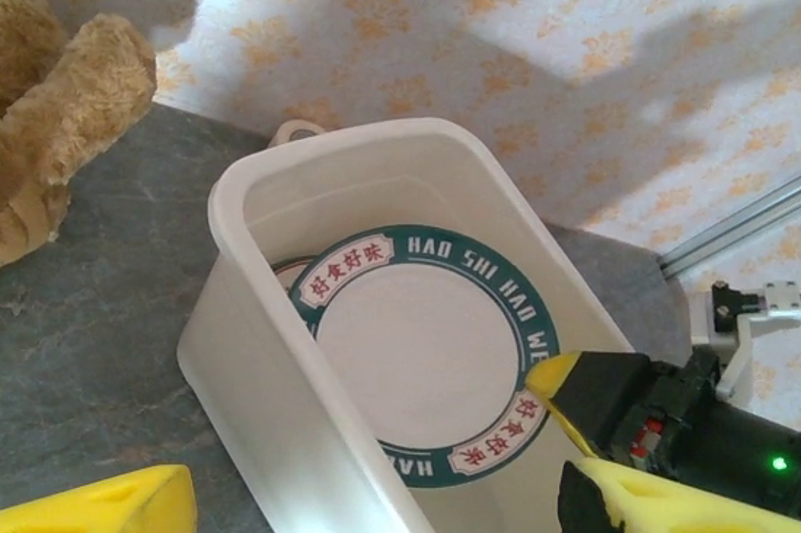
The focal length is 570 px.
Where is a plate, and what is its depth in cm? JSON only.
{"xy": [430, 328], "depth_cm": 38.5}
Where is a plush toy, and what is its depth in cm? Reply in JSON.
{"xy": [32, 102], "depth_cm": 33.4}
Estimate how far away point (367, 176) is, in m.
0.390
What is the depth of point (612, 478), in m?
0.081
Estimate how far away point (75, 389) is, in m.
0.366
